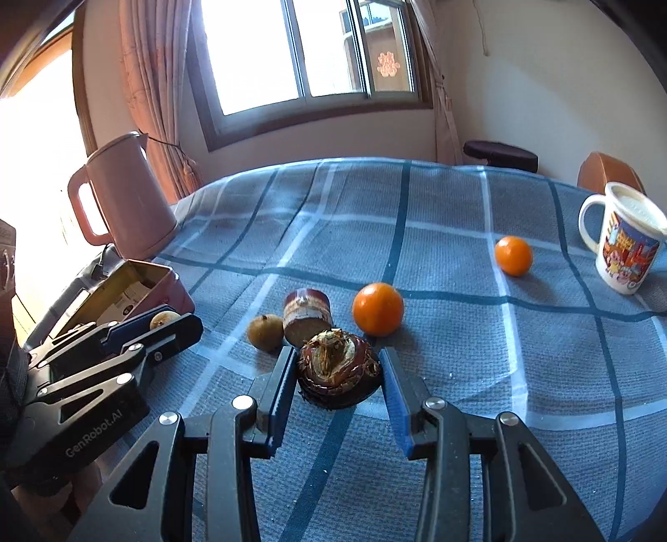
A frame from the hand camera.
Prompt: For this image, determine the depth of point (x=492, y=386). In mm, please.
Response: Its depth is about 125 mm.

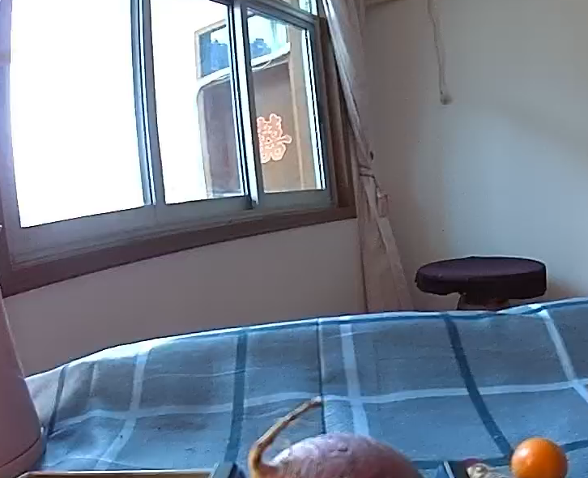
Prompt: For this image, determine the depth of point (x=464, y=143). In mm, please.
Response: Its depth is about 2475 mm.

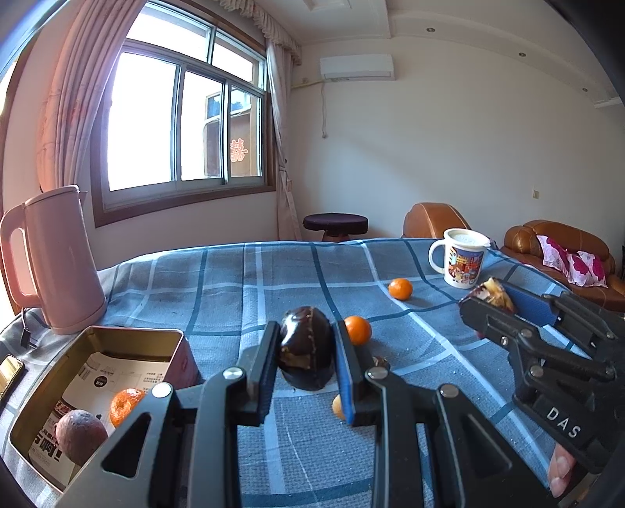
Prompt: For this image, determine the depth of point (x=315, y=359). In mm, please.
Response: Its depth is about 96 mm.

